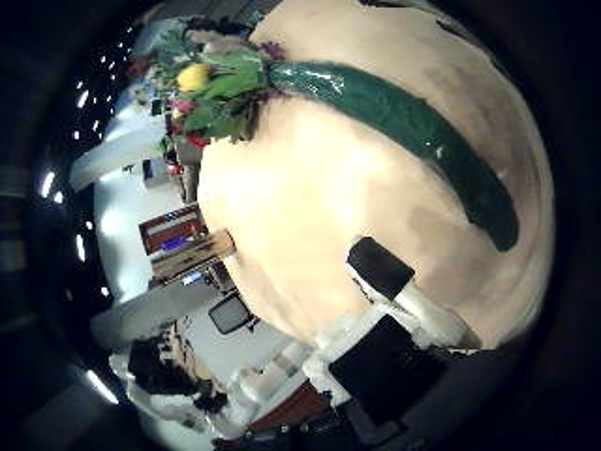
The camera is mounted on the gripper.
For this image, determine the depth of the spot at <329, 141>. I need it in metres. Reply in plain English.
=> The spot at <329, 141> lies at roughly 0.141 m from the camera.
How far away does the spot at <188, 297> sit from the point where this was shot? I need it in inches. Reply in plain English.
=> Looking through the camera, the spot at <188, 297> is about 69.8 in away.
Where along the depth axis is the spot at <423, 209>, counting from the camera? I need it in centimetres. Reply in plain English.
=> Looking through the camera, the spot at <423, 209> is about 10.1 cm away.
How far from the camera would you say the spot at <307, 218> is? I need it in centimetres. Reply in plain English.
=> Relative to the camera, the spot at <307, 218> sits at a depth of 20.2 cm.
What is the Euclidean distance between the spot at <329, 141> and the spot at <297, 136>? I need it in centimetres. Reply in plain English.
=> The estimated distance from the spot at <297, 136> to the spot at <329, 141> is 4.7 cm.
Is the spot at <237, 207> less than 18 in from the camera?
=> yep
